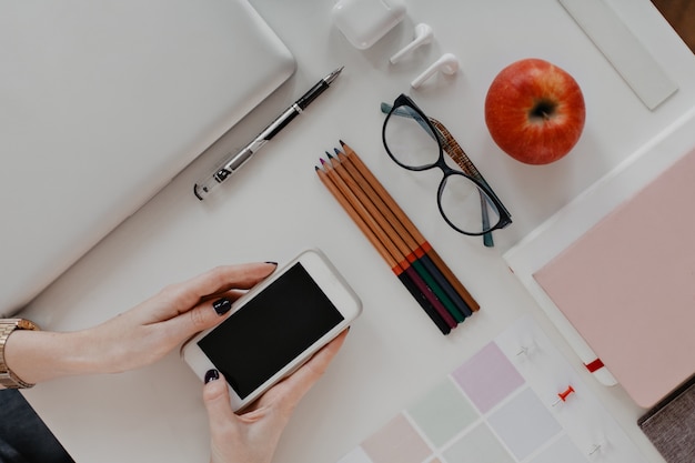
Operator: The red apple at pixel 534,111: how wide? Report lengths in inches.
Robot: 3.1in.
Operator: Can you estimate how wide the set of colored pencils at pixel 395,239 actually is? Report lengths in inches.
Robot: 1.3in.
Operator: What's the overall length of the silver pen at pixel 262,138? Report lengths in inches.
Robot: 6.0in.
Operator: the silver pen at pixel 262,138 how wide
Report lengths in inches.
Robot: 0.4in.
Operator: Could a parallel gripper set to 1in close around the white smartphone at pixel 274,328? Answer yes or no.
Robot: No.
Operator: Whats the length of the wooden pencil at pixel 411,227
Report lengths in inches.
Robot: 6.8in.
